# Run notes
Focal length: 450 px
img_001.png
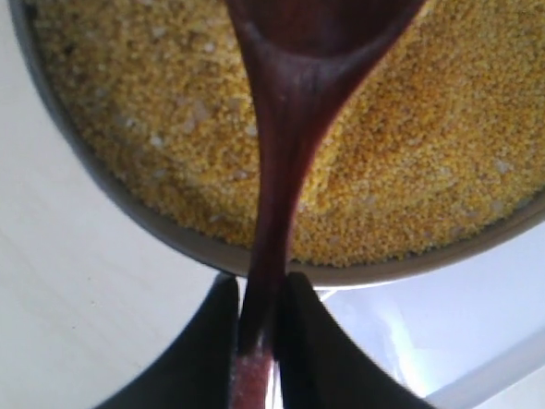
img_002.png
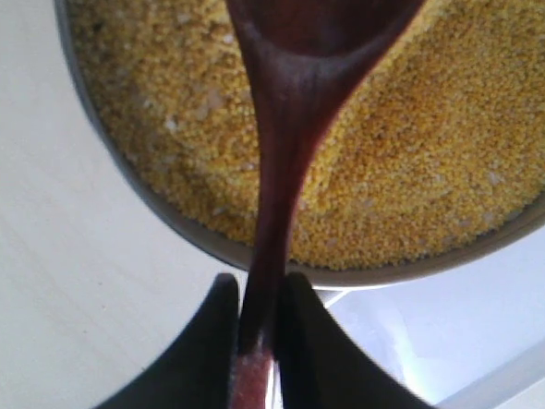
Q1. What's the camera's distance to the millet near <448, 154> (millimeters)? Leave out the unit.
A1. 131

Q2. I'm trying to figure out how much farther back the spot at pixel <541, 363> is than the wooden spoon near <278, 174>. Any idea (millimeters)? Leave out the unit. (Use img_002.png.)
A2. 224

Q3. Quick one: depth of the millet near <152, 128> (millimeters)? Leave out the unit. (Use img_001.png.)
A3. 109

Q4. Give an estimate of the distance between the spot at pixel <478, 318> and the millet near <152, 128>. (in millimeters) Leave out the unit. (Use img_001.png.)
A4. 249

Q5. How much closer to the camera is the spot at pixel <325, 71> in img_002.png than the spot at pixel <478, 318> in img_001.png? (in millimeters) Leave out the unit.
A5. 191

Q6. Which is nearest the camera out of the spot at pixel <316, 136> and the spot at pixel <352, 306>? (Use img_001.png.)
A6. spot at pixel <316, 136>

